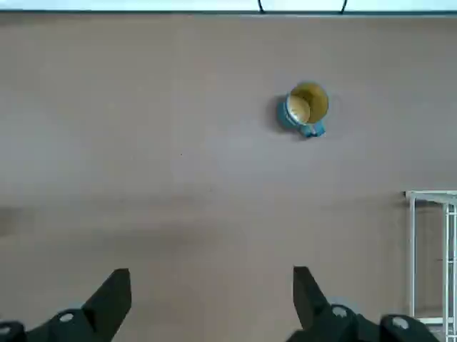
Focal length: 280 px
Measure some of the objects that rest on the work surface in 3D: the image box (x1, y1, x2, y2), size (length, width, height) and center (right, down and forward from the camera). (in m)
blue mug: [277, 83, 328, 138]; [0.094, 0.089, 0.088]; [0.145, -0.123, 0.548] m

